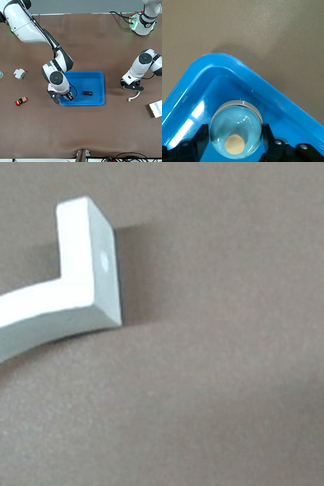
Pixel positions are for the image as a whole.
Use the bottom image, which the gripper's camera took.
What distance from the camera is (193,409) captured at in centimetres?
16.4

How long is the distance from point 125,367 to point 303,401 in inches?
1.81

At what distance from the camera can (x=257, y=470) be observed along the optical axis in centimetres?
16.0

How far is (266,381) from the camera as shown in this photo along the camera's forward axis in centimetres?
16.3

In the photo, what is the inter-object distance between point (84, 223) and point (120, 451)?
57 millimetres

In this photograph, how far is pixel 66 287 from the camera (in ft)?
0.480

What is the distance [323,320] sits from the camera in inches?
6.42

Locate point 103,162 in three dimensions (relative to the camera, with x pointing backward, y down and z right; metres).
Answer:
(-0.176, -0.041, -0.014)

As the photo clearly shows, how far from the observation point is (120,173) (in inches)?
6.88

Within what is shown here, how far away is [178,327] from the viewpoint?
16.8 centimetres

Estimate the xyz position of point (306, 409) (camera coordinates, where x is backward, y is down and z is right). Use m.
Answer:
(-0.161, 0.022, 0.037)

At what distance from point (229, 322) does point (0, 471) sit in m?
0.070

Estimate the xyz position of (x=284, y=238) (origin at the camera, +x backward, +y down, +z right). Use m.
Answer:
(-0.167, -0.022, 0.031)

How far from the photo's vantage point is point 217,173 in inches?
6.75

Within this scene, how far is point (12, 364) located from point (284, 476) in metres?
0.075

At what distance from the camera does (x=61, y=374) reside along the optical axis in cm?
17.0
